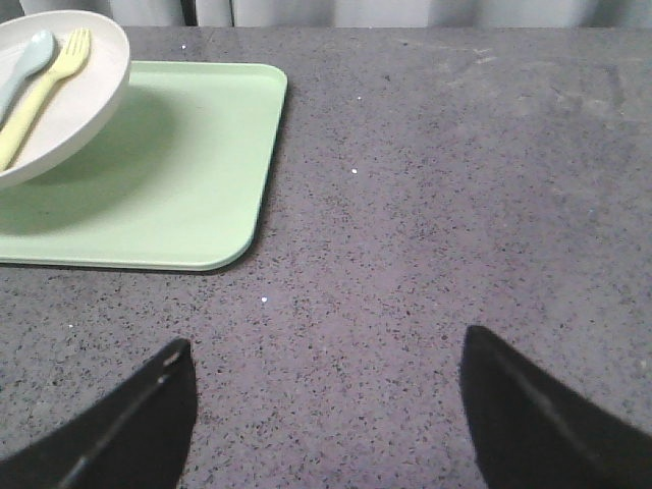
Mirror this picture across its vertical midline: is the fork @ 71,60 now right or left of centre? Return JSON. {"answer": "right"}
If the robot turned its wrist camera as little as possible so that the fork @ 71,60 just slipped out of view, would it turn left or right? Return JSON. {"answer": "right"}
